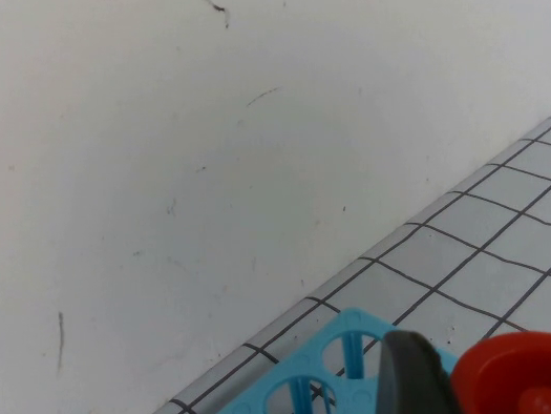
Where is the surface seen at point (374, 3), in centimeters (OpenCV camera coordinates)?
(5.1, -10.4, 33.4)

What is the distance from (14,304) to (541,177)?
1.188ft

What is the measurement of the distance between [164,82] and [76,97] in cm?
3.9

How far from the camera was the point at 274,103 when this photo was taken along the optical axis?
1.007 ft

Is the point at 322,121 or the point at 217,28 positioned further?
the point at 322,121

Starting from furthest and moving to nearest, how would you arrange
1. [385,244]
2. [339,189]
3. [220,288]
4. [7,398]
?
[385,244] → [339,189] → [220,288] → [7,398]

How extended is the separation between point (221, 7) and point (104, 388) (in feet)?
0.572

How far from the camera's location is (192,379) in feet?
1.053

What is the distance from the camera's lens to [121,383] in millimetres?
291

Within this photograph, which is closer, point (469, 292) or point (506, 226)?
point (469, 292)

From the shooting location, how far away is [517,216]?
16.38 inches

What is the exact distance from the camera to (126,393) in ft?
0.966

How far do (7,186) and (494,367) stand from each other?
182mm

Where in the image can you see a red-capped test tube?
[535,398]

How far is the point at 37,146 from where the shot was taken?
231mm

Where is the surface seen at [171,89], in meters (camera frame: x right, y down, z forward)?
(-0.043, -0.048, 0.264)

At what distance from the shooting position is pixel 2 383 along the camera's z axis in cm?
25.0

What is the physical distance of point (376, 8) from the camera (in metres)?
0.337
